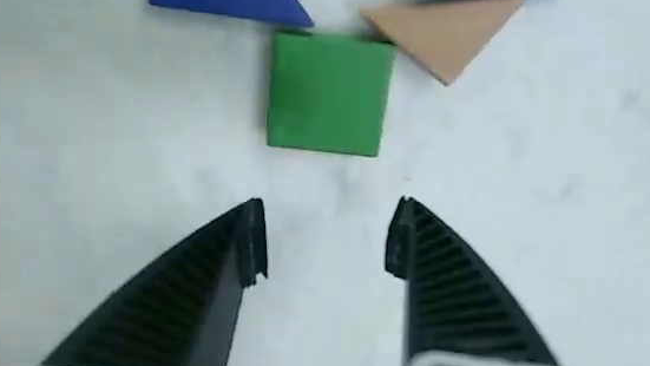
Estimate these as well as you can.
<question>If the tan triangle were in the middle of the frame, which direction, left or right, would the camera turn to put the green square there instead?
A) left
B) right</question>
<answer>A</answer>
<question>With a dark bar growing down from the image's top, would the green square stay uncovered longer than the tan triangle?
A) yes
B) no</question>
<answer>A</answer>
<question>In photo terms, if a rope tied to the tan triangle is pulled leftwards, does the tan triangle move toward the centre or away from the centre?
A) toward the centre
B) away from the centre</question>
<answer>A</answer>
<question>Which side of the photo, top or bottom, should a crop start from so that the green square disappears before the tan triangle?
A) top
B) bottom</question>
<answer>B</answer>
